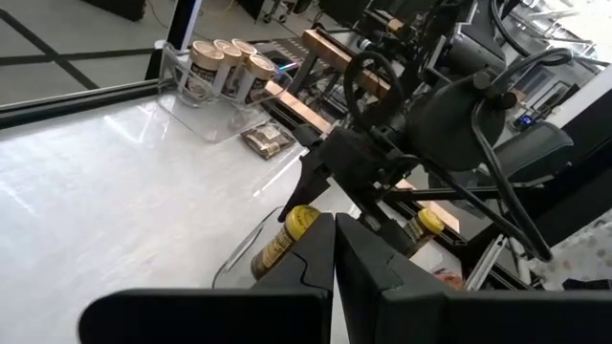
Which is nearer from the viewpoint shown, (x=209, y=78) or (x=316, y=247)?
(x=316, y=247)

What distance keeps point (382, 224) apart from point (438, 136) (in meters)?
0.094

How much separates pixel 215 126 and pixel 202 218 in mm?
226

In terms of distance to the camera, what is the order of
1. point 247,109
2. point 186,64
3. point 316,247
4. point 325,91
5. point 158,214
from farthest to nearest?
1. point 325,91
2. point 247,109
3. point 186,64
4. point 158,214
5. point 316,247

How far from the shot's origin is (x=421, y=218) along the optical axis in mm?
545

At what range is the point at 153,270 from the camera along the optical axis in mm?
351

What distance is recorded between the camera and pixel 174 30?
236.3 cm

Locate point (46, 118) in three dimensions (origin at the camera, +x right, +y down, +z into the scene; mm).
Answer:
(-362, -78, 424)

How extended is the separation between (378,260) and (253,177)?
49.9cm

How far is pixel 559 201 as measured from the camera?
1.900 feet

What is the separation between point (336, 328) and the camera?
1.371 ft

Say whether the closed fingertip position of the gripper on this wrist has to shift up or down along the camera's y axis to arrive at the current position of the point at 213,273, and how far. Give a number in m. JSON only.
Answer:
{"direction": "down", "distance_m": 0.105}

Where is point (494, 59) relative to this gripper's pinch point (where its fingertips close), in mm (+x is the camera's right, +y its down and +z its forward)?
(158, -123, 167)

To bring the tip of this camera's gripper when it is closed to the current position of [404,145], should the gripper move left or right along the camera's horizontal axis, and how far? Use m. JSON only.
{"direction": "right", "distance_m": 0.081}

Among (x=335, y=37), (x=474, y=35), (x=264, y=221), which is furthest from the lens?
(x=335, y=37)

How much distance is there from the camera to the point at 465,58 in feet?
0.914

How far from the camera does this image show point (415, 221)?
0.556m

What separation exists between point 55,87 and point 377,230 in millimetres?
1983

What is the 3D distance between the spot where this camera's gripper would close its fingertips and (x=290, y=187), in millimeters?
480

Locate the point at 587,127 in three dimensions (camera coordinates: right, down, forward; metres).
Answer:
(2.273, -0.383, 2.492)

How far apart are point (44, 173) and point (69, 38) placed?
2174 mm

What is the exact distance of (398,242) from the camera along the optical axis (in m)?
0.273

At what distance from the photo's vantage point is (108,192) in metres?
0.392

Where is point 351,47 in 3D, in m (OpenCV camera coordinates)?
(0.254, -0.744, 1.804)

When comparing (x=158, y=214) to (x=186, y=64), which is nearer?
(x=158, y=214)

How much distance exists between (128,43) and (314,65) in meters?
1.498
